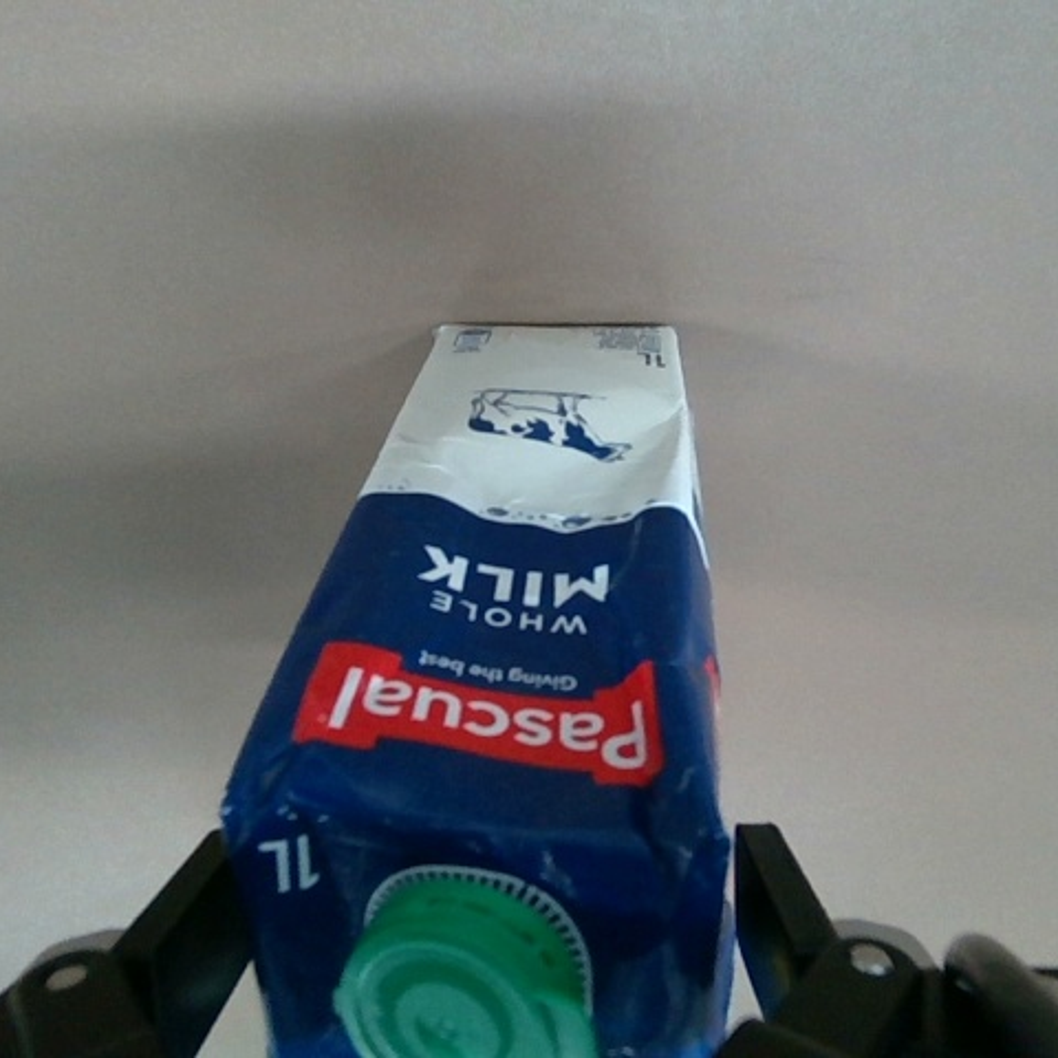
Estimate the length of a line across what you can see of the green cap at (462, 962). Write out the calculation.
Physical size ≈ 3.0 cm
Opposite edges: (347, 962), (583, 962)
Size in pixels = 583 - 347 = 236 px
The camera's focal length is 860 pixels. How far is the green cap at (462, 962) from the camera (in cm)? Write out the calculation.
Depth = focal length · physical size / size in pixels = 860 · 3.0 / 236 = 10.9 cm
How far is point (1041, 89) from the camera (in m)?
0.232
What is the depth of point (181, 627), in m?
0.332
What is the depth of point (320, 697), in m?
0.128
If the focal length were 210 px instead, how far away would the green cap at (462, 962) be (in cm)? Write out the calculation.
Depth = focal length · physical size / size in pixels = 210 · 3.0 / 236 = 2.7 cm
